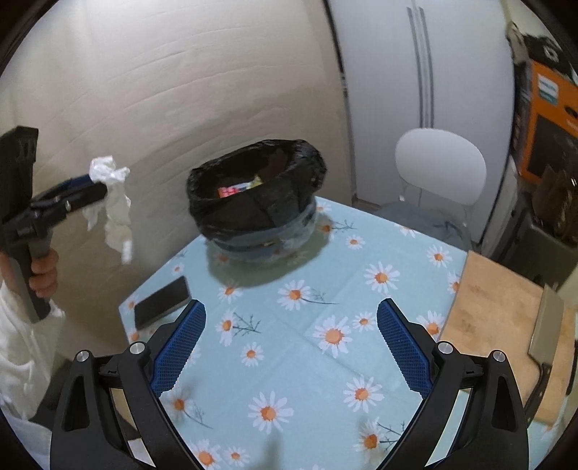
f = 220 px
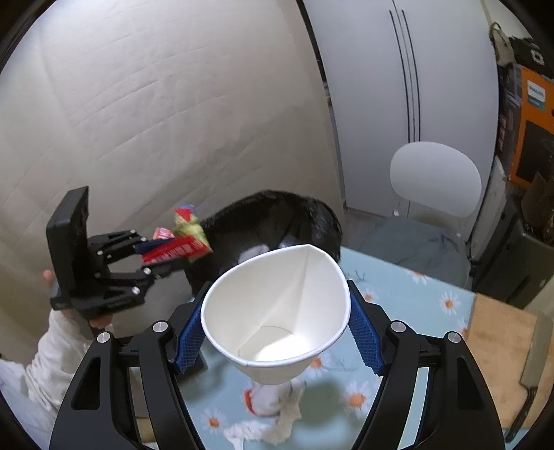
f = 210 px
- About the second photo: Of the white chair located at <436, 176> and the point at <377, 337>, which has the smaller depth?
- the point at <377, 337>
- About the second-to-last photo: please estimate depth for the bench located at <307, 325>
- 13.3in
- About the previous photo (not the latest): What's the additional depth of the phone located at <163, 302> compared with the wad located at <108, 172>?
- 9.1in
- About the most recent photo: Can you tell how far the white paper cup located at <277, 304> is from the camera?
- 5.1in
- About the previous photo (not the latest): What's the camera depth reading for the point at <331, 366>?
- 11.1in
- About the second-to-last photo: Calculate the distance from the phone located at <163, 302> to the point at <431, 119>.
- 54.6in
